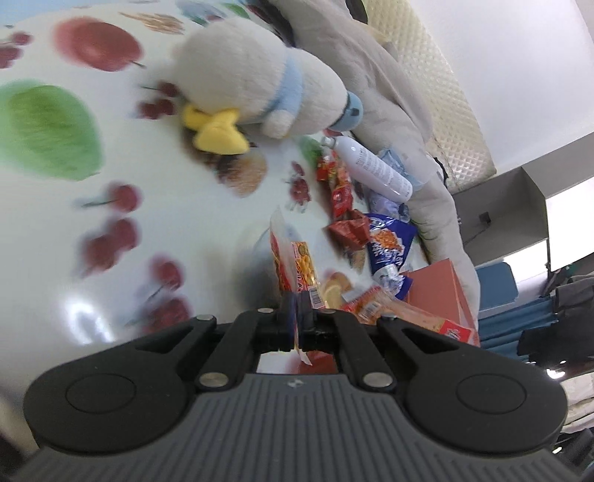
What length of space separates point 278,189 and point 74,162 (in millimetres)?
221

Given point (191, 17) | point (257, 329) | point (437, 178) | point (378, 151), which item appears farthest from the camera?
point (437, 178)

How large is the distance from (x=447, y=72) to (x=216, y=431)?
2024 mm

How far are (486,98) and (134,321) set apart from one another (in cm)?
220.9

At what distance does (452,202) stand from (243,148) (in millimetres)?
754

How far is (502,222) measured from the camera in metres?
1.82

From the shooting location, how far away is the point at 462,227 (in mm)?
2040

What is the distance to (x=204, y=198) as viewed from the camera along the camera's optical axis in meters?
0.22

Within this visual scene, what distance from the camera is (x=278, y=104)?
231 mm

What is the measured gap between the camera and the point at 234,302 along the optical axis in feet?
0.67

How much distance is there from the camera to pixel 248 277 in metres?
0.23

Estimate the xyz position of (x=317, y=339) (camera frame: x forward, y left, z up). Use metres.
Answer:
(0.104, -0.008, -0.042)

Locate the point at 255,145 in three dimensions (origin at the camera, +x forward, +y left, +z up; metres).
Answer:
(0.311, 0.048, 0.101)

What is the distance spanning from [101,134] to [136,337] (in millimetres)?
141

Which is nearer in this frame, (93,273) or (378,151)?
(93,273)

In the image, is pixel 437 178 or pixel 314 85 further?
pixel 437 178

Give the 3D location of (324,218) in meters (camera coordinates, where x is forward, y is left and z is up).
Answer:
(0.370, -0.036, 0.018)

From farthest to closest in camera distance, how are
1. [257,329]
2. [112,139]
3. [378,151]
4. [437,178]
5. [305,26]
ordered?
[437,178]
[378,151]
[305,26]
[112,139]
[257,329]

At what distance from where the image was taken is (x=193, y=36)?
0.577 ft

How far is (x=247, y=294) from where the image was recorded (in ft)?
0.72

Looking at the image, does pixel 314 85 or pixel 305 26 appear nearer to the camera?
pixel 314 85

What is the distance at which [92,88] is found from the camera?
154 mm

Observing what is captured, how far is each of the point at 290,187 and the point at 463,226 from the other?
219.7 cm
